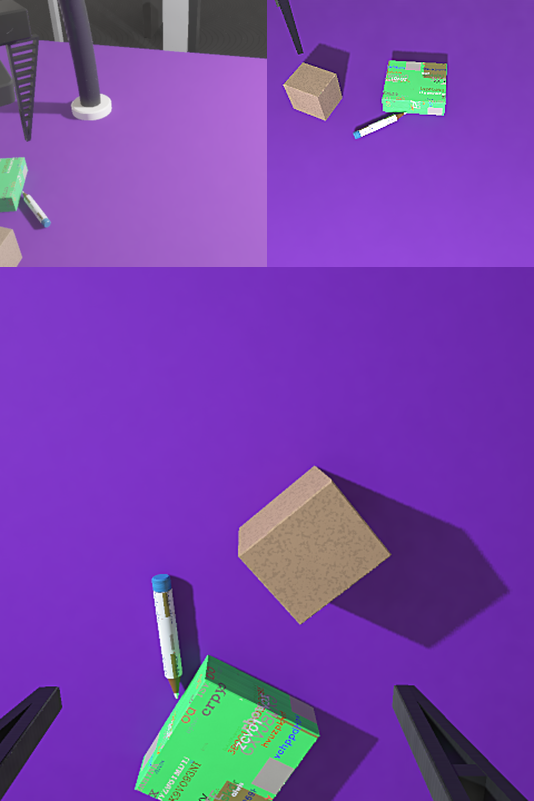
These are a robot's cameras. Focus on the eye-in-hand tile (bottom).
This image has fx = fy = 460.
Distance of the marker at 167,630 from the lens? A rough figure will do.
31 centimetres
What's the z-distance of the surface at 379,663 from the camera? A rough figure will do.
34 centimetres
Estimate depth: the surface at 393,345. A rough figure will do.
28 centimetres
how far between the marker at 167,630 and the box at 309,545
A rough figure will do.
13 centimetres
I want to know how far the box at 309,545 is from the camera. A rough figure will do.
25 centimetres
